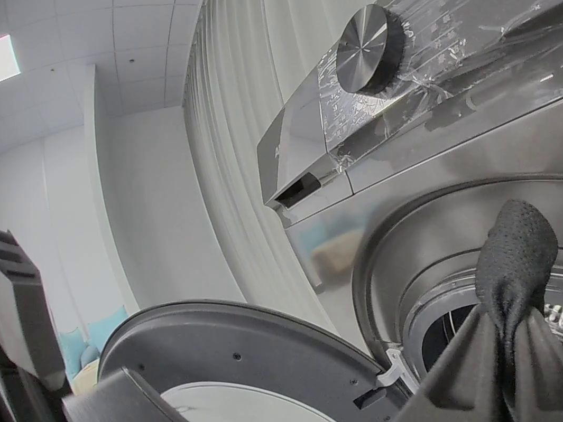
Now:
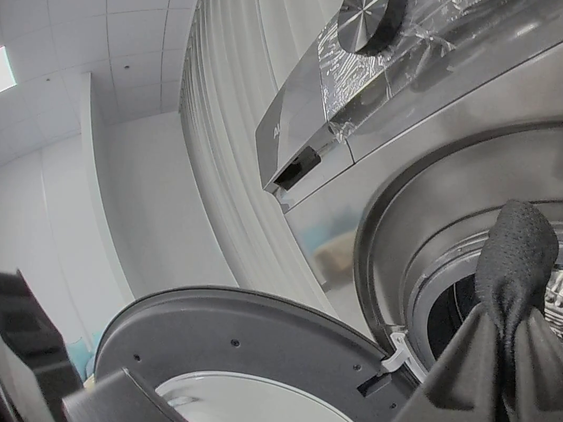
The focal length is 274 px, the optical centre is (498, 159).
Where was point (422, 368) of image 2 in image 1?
[416, 382]
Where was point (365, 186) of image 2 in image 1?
[363, 216]
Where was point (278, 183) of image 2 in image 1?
[279, 200]
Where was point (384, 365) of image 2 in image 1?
[380, 379]
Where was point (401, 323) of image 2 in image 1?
[397, 341]
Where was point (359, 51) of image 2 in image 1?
[356, 91]
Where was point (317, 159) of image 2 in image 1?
[318, 184]
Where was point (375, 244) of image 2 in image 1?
[373, 268]
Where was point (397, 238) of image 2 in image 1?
[394, 266]
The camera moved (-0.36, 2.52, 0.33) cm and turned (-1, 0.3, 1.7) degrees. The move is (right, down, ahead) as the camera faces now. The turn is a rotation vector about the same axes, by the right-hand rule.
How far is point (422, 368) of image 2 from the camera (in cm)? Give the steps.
In image 1: (416, 382)
Lens distortion: too large to triangulate
Depth ~ 27.1 cm
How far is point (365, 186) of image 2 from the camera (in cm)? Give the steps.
In image 1: (363, 216)
Lens distortion: too large to triangulate
Depth ~ 20.7 cm
